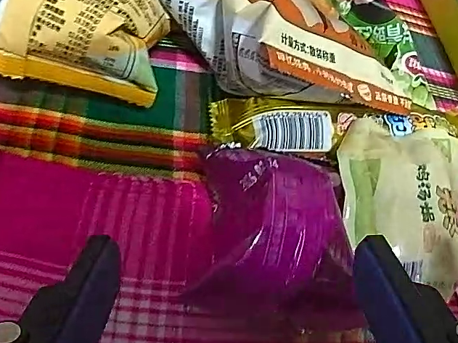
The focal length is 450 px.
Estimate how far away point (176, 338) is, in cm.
12.8
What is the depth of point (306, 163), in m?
0.143
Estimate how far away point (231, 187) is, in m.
0.141
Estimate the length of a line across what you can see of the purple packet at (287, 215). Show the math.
Physical size ≈ 5.0 cm
Opposite edges: (271, 318), (296, 159)
Size in the image = √((296 − 271)² + (318 − 159)²) = 161 px
